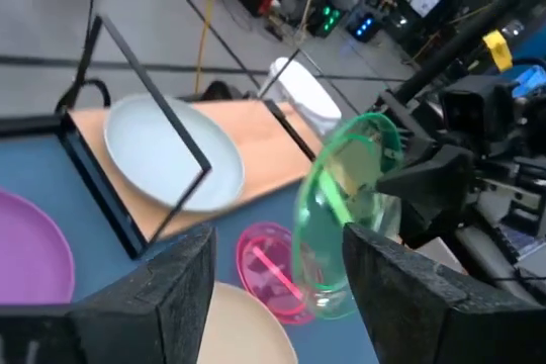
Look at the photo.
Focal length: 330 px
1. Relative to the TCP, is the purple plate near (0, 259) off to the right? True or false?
False.
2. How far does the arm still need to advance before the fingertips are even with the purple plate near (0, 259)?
Still 0.161m.
